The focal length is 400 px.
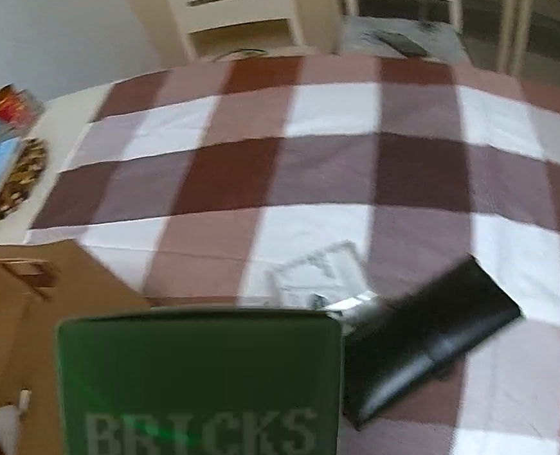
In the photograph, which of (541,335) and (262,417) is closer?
(262,417)

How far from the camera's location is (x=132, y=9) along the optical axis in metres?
1.07

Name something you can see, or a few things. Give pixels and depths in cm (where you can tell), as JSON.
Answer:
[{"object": "clear plastic box", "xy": [314, 276]}, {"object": "black wallet", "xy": [424, 340], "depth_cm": 26.8}, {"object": "cardboard box", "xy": [6, 347], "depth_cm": 29.9}]

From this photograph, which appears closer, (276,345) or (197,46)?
(276,345)

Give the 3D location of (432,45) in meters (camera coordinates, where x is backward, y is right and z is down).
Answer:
(-1.011, 0.454, -0.550)

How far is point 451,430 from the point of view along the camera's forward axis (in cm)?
25.6

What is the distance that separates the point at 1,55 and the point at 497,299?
0.93 m

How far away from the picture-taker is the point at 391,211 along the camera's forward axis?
1.224 feet

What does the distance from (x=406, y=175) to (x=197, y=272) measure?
0.23 metres

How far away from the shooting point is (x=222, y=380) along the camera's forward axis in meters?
0.06

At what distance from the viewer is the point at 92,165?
0.50 m

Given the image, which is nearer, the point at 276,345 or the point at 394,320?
the point at 276,345

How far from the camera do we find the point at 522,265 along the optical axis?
1.058 ft

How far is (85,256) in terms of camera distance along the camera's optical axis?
223mm

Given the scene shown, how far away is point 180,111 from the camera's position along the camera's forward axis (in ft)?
1.69

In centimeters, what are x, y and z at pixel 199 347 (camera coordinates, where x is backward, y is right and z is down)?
(-6.0, -1.3, 1.9)

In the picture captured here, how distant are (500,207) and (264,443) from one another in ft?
1.25

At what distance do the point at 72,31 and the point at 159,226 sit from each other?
2.493 feet
